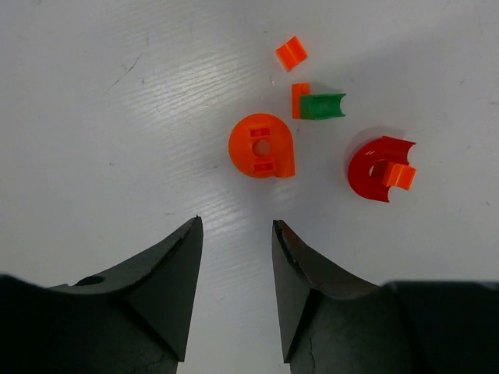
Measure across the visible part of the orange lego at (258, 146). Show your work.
Real size ≈ 4.6 cm
Endpoints: (228, 147), (292, 145)
Apparent size = √((292 − 228)² + (147 − 145)²) = 64 px
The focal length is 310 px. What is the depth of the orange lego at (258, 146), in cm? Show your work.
Depth = focal length × real size / apparent size = 310 × 4.6 / 64 = 22.3 cm
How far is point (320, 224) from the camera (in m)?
0.242
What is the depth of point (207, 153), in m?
0.226
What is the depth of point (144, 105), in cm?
21.7
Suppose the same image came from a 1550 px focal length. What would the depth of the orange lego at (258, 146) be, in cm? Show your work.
Depth = focal length × real size / apparent size = 1550 × 4.6 / 64 = 111.4 cm
